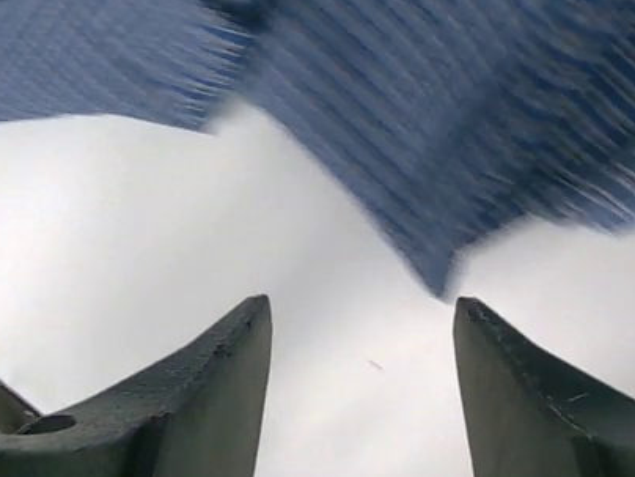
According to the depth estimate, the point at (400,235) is 0.225 m from the camera.
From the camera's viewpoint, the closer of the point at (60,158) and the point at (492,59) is the point at (492,59).
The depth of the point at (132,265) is 0.283 m.
